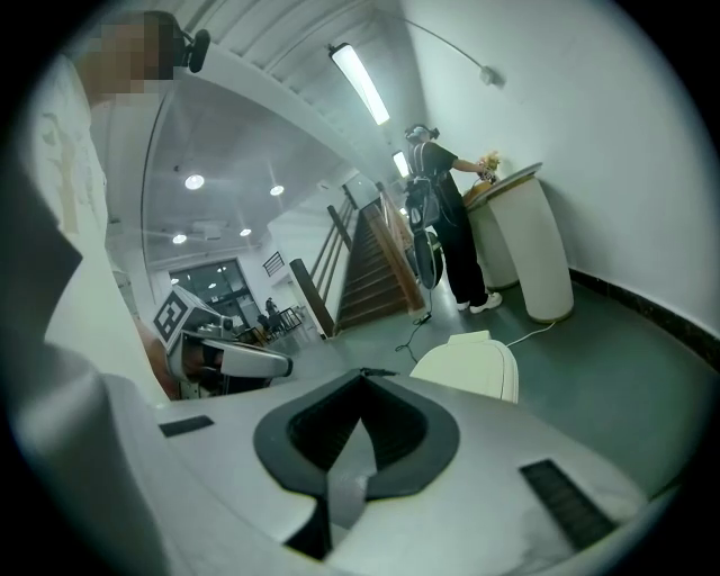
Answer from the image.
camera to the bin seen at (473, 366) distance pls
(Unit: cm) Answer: 27.8
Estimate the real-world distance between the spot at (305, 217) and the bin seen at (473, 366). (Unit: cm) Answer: 377.8
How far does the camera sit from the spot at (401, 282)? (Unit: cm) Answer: 190.4
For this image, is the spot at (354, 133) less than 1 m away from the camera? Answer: No.
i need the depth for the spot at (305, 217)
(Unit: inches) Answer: 134.8
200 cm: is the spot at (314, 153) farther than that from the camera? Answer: Yes.
